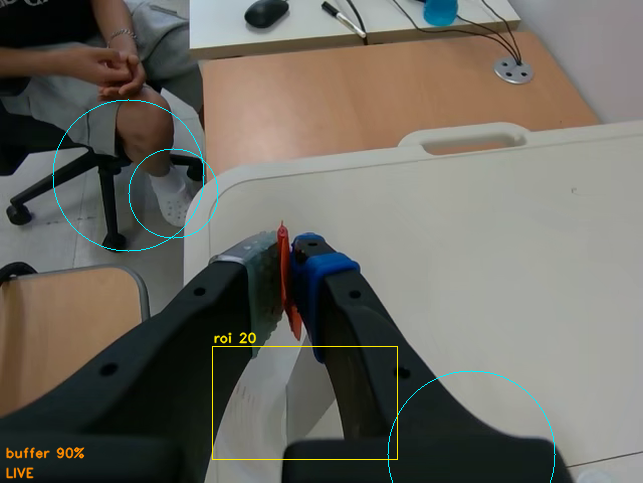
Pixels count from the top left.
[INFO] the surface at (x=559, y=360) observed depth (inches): 11
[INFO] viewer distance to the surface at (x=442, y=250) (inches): 12
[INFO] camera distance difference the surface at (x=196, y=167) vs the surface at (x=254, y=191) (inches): 42
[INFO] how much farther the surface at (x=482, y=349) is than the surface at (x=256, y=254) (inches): 7
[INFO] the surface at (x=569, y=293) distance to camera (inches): 12
